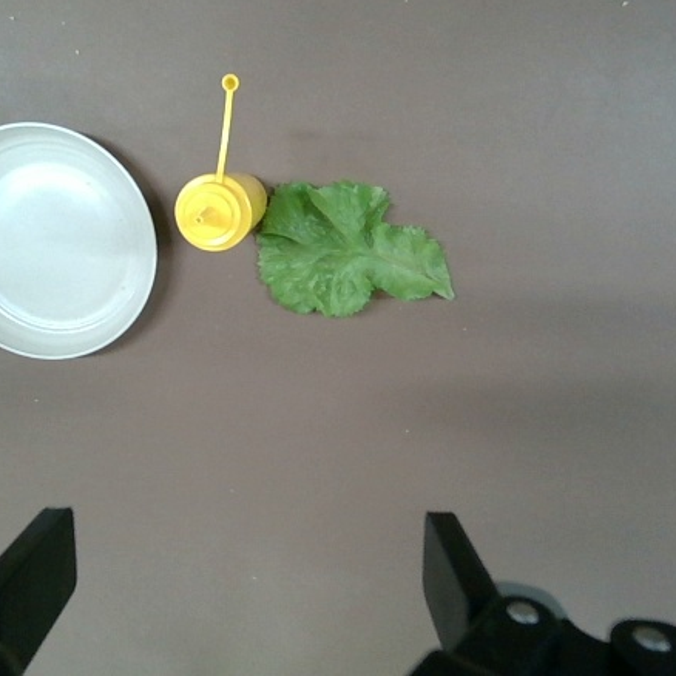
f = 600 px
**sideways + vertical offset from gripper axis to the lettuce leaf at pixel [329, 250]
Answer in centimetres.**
Shift 4.3 cm to the right and 6.8 cm up.

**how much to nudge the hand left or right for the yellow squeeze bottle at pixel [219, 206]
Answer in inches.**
Looks like 1.2 in to the left.

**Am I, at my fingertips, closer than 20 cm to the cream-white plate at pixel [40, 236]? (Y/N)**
N

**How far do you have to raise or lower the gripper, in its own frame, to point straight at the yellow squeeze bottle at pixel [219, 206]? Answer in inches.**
You'd move 3.8 in up.

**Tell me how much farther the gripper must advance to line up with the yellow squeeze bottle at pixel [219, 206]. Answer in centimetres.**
Approx. 20.5 cm.

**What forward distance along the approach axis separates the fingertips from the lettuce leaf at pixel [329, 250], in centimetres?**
Something like 34.4 cm.

